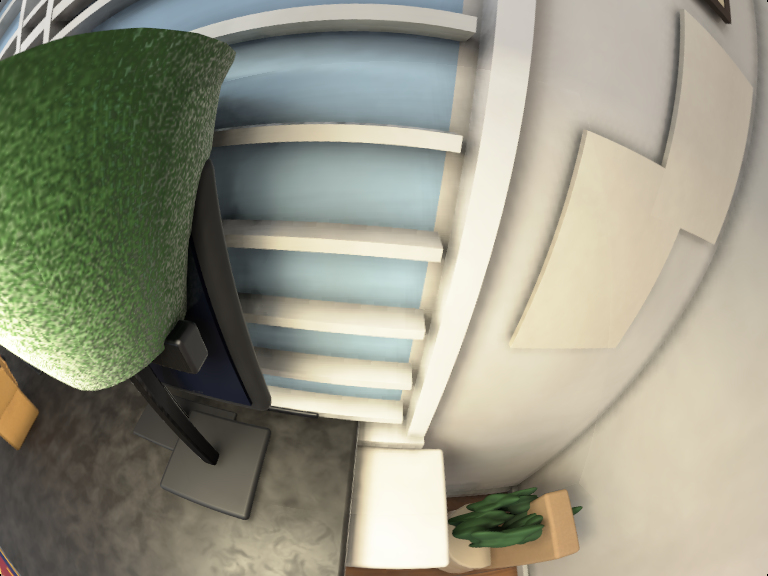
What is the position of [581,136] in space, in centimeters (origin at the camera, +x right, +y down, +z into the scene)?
(22.5, -17.2, 24.2)

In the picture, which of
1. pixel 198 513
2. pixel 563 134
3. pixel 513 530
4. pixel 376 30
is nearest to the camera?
pixel 376 30

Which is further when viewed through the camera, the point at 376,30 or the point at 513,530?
the point at 513,530

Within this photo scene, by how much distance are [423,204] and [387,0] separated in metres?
0.228

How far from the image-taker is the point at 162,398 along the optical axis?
0.258 metres

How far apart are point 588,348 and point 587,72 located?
452mm

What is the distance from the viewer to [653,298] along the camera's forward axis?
14.39 inches

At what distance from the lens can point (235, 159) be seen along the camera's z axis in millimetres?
278

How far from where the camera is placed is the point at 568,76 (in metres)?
0.205

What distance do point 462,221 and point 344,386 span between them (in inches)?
14.54

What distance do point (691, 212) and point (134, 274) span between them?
2.072 ft

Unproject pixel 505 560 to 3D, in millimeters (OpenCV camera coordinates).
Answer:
(337, 757, 493)

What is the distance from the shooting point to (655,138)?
0.220 metres

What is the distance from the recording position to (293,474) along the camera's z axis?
397 mm

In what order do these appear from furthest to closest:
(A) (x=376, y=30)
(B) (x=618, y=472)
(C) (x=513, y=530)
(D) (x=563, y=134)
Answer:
(B) (x=618, y=472)
(C) (x=513, y=530)
(D) (x=563, y=134)
(A) (x=376, y=30)

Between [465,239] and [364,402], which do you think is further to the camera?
[364,402]

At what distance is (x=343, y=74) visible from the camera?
0.748 ft

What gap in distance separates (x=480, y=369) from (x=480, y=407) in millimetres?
134

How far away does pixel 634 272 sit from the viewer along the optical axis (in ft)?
1.042

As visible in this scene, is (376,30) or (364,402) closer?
(376,30)

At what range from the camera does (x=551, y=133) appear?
0.810 feet

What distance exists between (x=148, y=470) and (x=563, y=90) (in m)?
0.839

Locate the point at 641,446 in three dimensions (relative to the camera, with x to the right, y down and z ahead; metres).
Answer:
(0.621, 0.382, 0.420)
